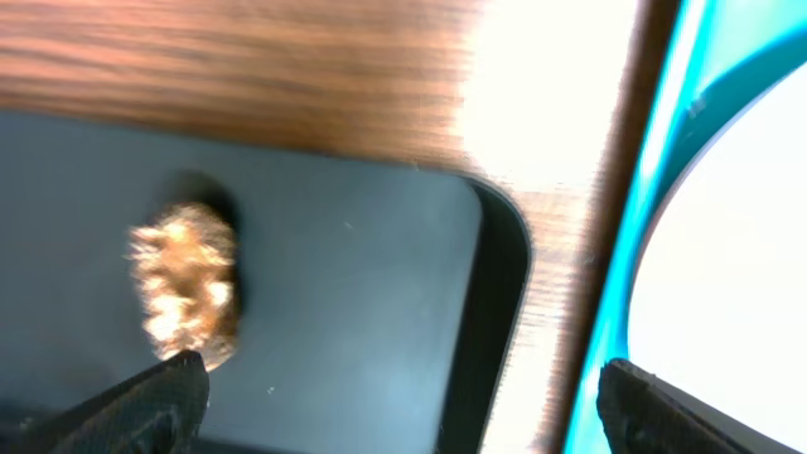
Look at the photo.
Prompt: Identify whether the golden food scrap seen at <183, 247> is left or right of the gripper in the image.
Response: left

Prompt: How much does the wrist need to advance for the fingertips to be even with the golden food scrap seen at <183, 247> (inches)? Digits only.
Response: 2.4

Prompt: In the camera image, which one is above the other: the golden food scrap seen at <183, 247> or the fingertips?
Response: the golden food scrap seen at <183, 247>

